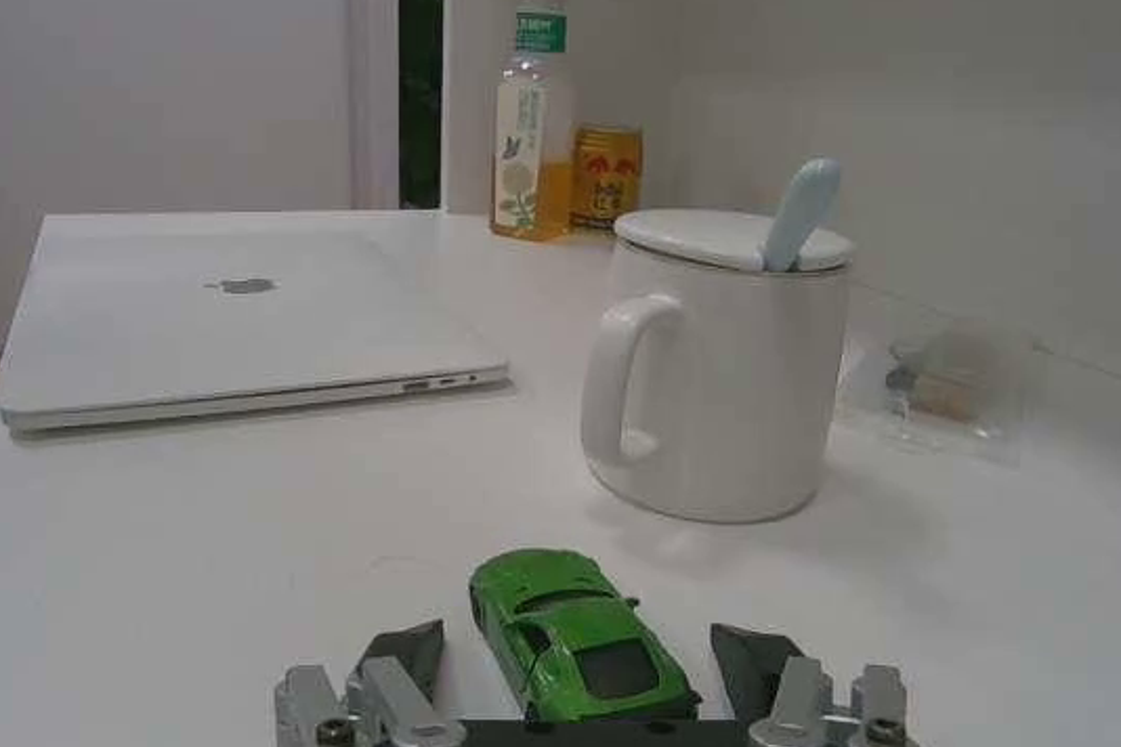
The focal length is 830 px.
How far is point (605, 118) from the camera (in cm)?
80.8
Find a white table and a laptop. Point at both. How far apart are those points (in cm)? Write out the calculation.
White table: at (129, 584), depth ≈ 23.8 cm
Laptop: at (238, 332), depth ≈ 40.3 cm
Offset in the image plane ≈ 10.3 cm
Depth offset = 40.3 − 23.8 = 16.5 cm
Distance = √(offset in the image plane² + depth offset²) = √(10.3² + 16.5²) = 19.5 cm
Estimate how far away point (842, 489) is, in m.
0.323
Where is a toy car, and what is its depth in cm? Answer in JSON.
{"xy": [578, 632], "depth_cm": 19.6}
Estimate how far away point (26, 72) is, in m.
1.789
